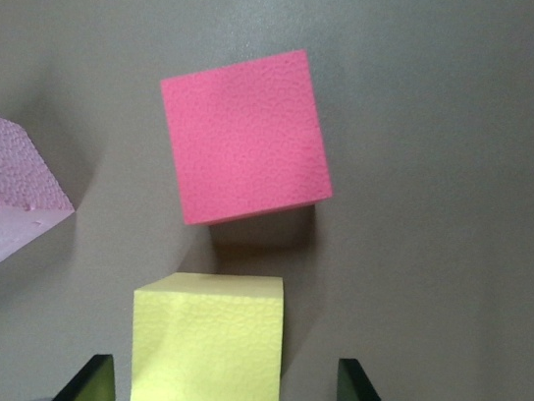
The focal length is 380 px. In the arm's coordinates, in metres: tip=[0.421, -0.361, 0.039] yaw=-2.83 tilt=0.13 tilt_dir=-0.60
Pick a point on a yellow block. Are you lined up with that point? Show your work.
Yellow block: at (208, 358)
Spot straight below the gripper: (226, 377)
Offset right in the picture ≈ -0.004 m
Offset up in the picture ≈ 0.014 m
Picture right, in the arm's axes = (cos(yaw), sin(yaw)) = (cos(-2.83), sin(-2.83)) = (-0.952, -0.307)
Picture up, in the arm's axes = (-sin(yaw), cos(yaw)) = (0.307, -0.952)
Move = offset right × picture right + offset up × picture up = -0.004 × (-0.952, -0.307) + 0.014 × (0.307, -0.952) = (0.008, -0.012) m
Goal = tip + move = (0.421, -0.361) + (0.008, -0.012) = (0.429, -0.373) m
Length of the move = √(0.008² + (-0.012)²) = 0.014 m
Lined up (within 0.02 m)? 0.014 < 0.02, so yes
